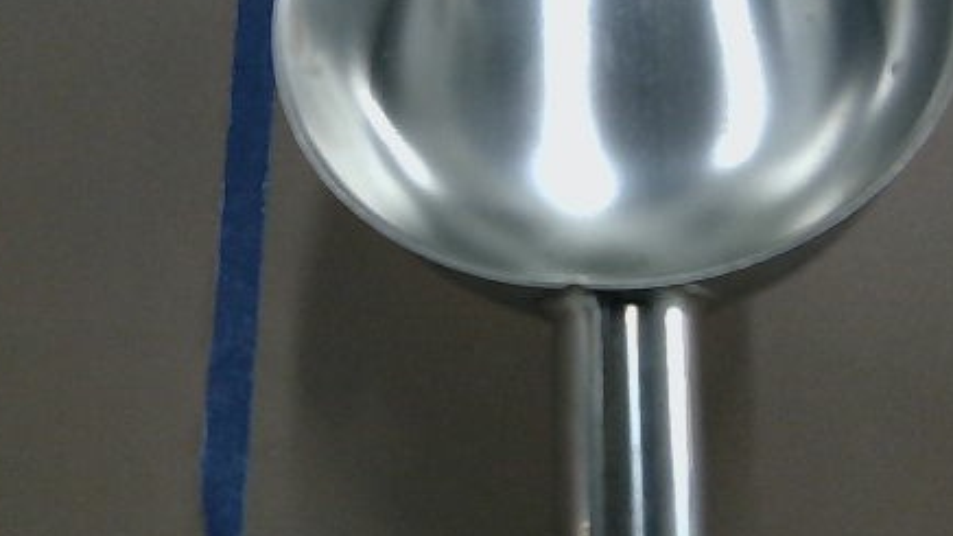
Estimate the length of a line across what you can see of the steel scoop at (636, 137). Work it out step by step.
Actual size ≈ 9.3 cm
Edge pixels: (275, 11), (851, 213)
Size in pixels = √((851 - 275)² + (213 - 11)²) = 610 px
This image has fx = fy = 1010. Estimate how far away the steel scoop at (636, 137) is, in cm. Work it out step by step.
Depth = focal length × actual size / size in pixels = 1010 × 9.3 / 610 = 15.4 cm
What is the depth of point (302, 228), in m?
0.22
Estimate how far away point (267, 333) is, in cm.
21.6
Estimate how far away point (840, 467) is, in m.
0.21
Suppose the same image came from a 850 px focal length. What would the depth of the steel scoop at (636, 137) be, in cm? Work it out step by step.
Depth = focal length × actual size / size in pixels = 850 × 9.3 / 610 = 13.0 cm
